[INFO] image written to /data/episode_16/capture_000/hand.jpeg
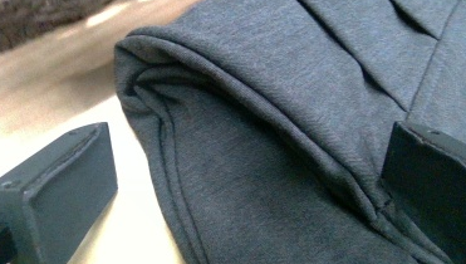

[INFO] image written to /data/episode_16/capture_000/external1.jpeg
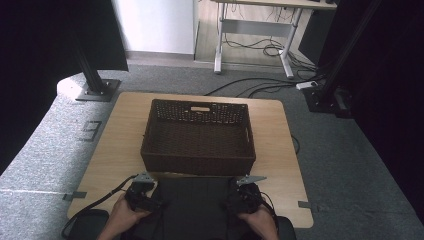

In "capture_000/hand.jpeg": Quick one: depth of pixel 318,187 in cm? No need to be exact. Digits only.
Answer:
10
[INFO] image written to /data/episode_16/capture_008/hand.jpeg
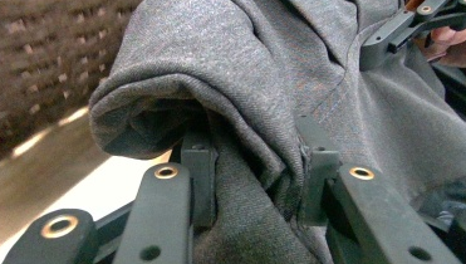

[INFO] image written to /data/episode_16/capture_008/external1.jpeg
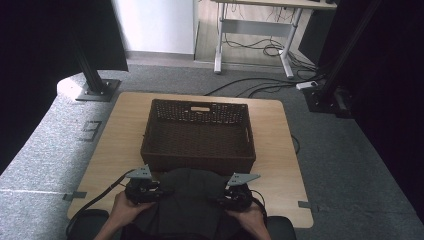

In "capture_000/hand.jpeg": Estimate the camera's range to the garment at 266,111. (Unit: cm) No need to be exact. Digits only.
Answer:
9
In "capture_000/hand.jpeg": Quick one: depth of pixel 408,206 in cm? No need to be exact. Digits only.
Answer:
8
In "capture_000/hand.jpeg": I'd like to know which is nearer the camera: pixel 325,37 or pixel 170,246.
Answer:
pixel 170,246
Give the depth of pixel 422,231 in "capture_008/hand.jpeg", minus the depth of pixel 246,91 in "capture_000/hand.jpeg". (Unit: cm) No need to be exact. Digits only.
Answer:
-4
